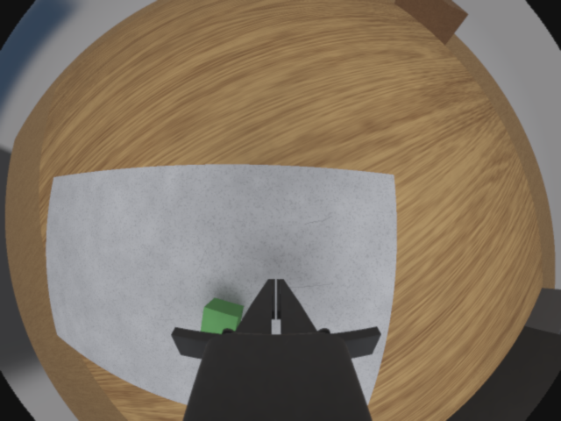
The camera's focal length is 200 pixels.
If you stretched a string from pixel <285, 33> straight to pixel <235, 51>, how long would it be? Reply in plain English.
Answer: The segment joining pixel <285, 33> and pixel <235, 51> has a length of 0.065 m.
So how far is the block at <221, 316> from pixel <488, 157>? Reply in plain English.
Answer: The estimated distance from pixel <488, 157> to the block at <221, 316> is 0.340 m.
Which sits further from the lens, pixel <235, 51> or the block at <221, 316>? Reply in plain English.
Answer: Of the block at <221, 316> and pixel <235, 51>, the one with the larger depth is pixel <235, 51>.
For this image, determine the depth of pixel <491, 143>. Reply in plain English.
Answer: The distance from the camera to pixel <491, 143> is 0.157 m.
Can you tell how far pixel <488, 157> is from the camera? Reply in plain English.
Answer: The depth of pixel <488, 157> is 0.153 m.
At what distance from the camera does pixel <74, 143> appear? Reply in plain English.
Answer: In this image, the depth of pixel <74, 143> is roughly 0.152 m.
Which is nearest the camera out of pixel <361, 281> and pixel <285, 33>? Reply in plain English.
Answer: Out of pixel <361, 281> and pixel <285, 33>, closest to the camera is pixel <361, 281>.
